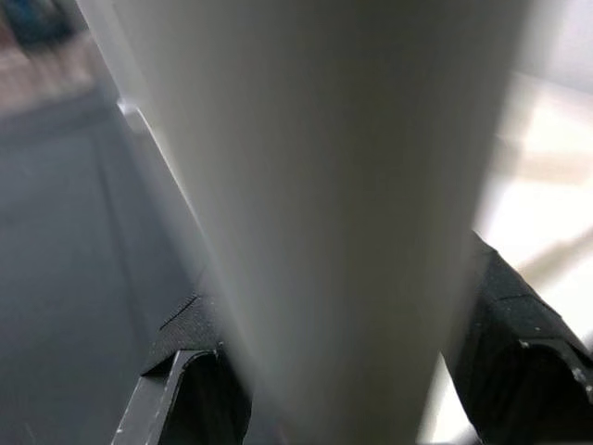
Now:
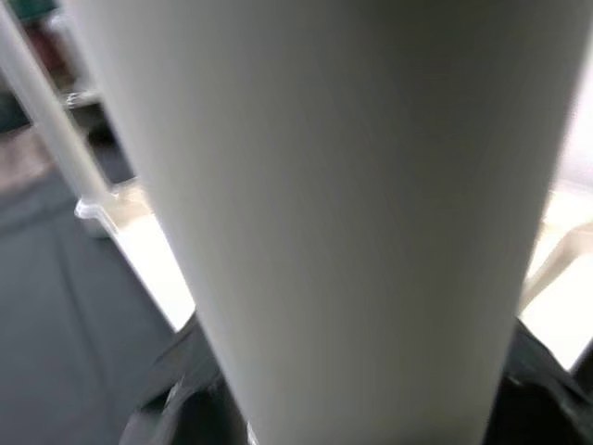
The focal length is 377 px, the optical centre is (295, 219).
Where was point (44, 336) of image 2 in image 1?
[73, 264]
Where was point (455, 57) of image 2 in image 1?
out of view
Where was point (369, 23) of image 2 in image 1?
out of view
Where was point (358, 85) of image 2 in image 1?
out of view
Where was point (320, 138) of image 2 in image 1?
out of view
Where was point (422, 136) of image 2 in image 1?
out of view
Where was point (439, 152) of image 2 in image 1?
out of view
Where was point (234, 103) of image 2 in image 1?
out of view
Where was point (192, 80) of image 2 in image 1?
out of view
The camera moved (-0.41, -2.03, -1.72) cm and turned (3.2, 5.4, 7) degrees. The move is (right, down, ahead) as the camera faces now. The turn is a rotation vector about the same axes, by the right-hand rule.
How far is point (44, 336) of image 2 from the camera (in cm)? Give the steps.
Same point in image 1: (73, 264)
Lens distortion: small
Corrected for the turn = (73, 264) rotated by (-3.2, -5.4, -7) degrees = (29, 320)
Parallax in y = 320 - 336 = -16 px
Pixels from centre = 320 - 219 = 101 px
Depth = (focal length · move down - pixels from centre · move ahead) / parallax = (377 · (-2.03) - 101 · (-1.72)) / (-16) = (-765.31 - (-173.72)) / (-16) = -591.59 / (-16) = 37.0 cm
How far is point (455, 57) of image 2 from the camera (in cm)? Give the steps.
Same point in image 1: out of view, so can't triangulate
Estimated depth ≈ 3.5 cm
